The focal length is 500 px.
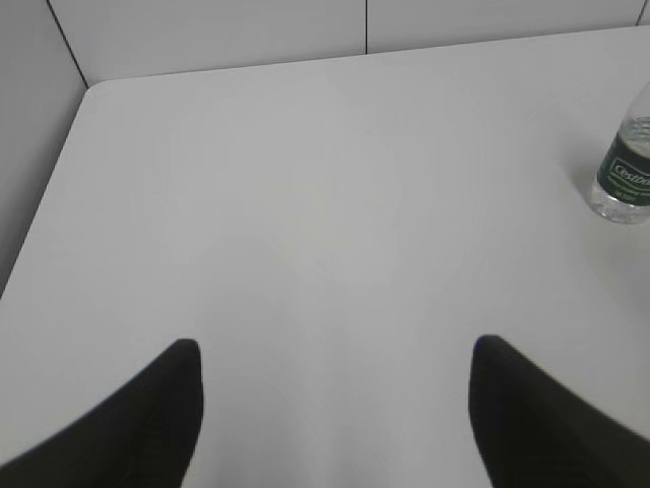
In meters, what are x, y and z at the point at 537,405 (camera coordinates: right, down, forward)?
(0.037, 0.030, 0.087)

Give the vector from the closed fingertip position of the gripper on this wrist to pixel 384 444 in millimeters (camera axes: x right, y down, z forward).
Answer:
(36, 108, 213)

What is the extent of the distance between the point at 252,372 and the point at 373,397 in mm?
93

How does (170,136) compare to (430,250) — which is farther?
(170,136)

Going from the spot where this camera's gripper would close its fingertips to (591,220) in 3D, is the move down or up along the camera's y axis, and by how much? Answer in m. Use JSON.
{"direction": "up", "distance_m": 0.042}

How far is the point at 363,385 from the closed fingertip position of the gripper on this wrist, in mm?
256

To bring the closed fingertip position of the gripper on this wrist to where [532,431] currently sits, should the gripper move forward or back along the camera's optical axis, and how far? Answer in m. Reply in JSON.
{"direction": "back", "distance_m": 0.032}

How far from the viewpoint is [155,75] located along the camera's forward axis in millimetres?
710

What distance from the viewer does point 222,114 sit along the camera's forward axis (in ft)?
2.068

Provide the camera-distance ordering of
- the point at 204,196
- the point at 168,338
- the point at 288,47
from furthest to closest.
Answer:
the point at 288,47 → the point at 204,196 → the point at 168,338

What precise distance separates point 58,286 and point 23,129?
19.8 centimetres

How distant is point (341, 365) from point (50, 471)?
31.8 centimetres

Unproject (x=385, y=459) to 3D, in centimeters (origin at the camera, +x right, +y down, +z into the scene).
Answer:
(3.9, 15.0, 32.6)

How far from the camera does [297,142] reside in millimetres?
575

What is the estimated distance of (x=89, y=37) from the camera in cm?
66.0

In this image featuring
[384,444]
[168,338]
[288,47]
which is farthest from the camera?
[288,47]

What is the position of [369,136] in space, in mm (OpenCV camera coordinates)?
(50, -104, 572)

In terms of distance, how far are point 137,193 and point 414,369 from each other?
34.3 cm

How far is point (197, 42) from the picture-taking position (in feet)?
2.212

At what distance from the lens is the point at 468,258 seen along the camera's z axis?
43.3cm

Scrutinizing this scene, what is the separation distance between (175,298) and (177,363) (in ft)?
1.135

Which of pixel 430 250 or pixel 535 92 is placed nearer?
pixel 430 250

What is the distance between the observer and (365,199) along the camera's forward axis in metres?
0.499

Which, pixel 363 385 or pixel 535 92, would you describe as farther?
pixel 535 92

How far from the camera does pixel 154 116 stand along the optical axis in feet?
2.092

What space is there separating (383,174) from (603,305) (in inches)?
9.24

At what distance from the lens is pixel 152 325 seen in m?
0.415
